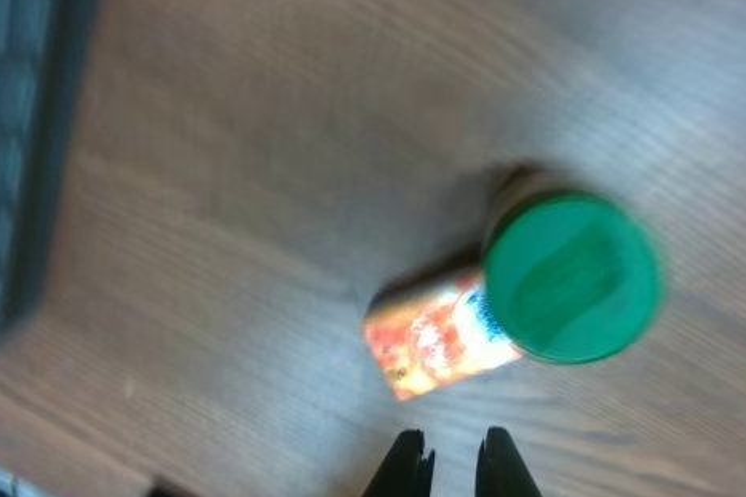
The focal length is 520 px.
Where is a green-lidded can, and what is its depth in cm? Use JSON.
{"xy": [574, 267], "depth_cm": 19.0}
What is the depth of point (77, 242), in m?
0.31
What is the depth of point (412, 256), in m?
0.28
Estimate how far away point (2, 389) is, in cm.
35.2
